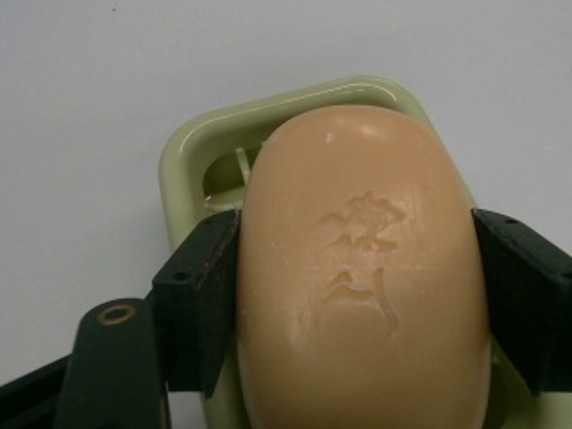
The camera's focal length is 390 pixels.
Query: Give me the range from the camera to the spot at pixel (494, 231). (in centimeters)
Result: It's roughly 8.0 centimeters from the lens.
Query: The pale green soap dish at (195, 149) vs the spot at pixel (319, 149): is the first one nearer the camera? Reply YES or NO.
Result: NO
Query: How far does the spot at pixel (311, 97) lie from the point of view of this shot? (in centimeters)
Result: The spot at pixel (311, 97) sits about 12.3 centimeters away.
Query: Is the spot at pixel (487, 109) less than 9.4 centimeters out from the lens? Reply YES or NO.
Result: NO
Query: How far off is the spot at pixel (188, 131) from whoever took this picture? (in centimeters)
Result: Roughly 12.0 centimeters from the viewpoint.
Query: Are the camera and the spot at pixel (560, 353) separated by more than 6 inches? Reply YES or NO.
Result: NO
